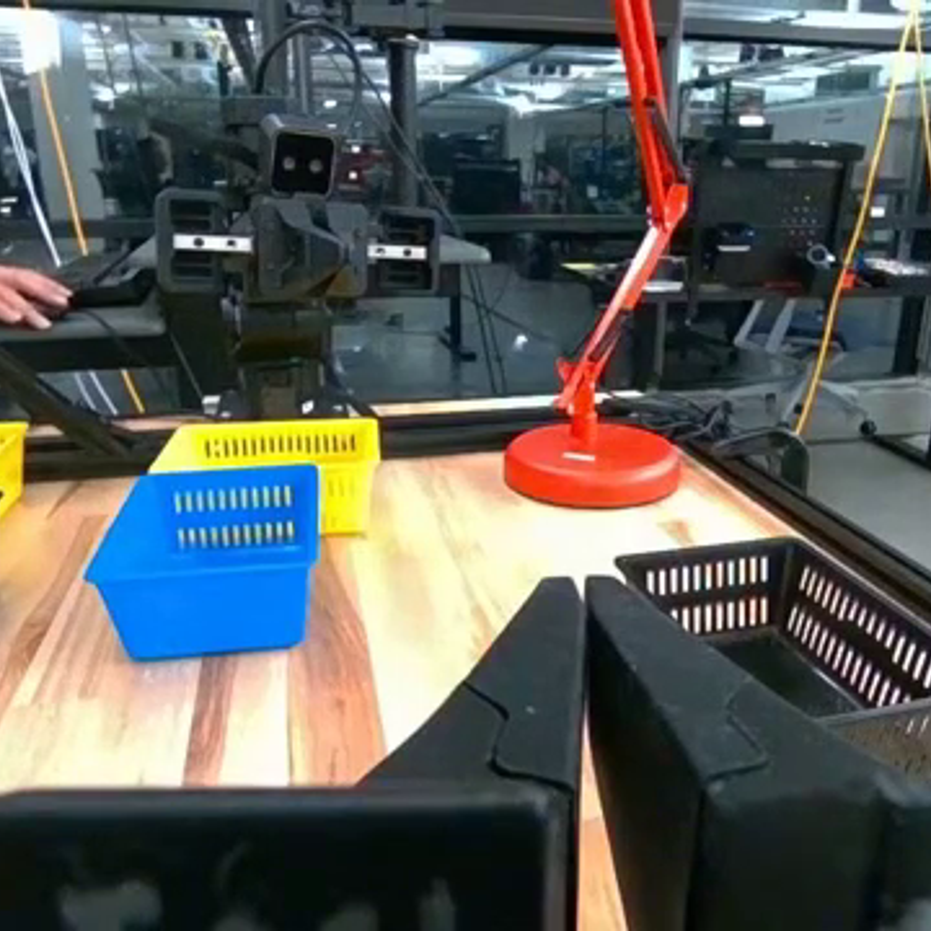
How far do the arm's fingertips sit from the blue basket at (228, 609), in centimeters? Answer in JSON.

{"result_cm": 37.3}

What's the straight-line gap from fingertip to the black basket at (769, 603), in centimeters? Answer in JSON.

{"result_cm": 40.0}

